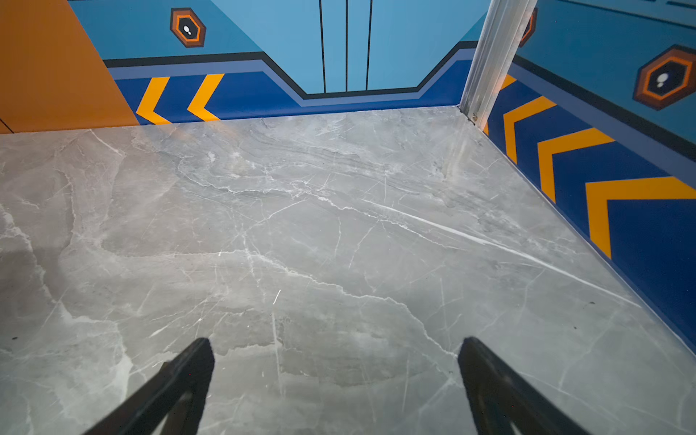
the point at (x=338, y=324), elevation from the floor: 0 cm
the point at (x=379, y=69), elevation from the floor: 5 cm
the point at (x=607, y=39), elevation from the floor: 12 cm
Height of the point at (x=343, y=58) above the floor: 6 cm
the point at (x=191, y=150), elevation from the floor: 0 cm
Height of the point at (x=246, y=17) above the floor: 12 cm
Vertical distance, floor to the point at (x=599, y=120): 5 cm
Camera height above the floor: 18 cm
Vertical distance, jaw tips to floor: 8 cm
